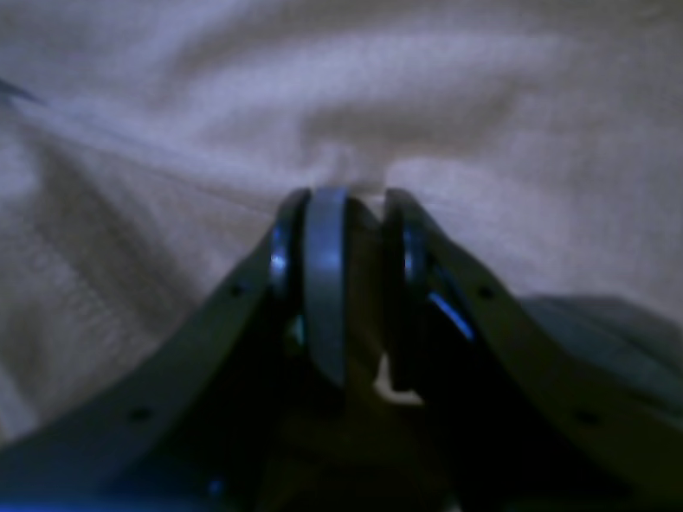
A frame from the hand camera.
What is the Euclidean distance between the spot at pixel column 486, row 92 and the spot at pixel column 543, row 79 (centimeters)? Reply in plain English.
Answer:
Going straight from the spot at pixel column 486, row 92 to the spot at pixel column 543, row 79 covers 1.3 centimeters.
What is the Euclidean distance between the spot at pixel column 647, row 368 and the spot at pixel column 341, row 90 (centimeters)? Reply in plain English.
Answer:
Going straight from the spot at pixel column 647, row 368 to the spot at pixel column 341, row 90 covers 9.2 centimeters.
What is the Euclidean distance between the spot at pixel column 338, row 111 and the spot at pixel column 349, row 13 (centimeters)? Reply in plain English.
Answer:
Going straight from the spot at pixel column 338, row 111 to the spot at pixel column 349, row 13 covers 2.3 centimeters.
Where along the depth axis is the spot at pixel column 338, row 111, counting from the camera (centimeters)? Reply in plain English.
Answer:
The distance from the camera to the spot at pixel column 338, row 111 comes out to 11.2 centimeters.
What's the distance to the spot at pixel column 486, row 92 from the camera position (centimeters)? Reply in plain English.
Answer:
The z-distance from the camera to the spot at pixel column 486, row 92 is 10.5 centimeters.
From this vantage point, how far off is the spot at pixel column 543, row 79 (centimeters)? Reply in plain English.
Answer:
In camera coordinates, the spot at pixel column 543, row 79 has a depth of 10.3 centimeters.
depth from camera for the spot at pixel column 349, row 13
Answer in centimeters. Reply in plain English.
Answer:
The distance from the camera to the spot at pixel column 349, row 13 is 10.9 centimeters.
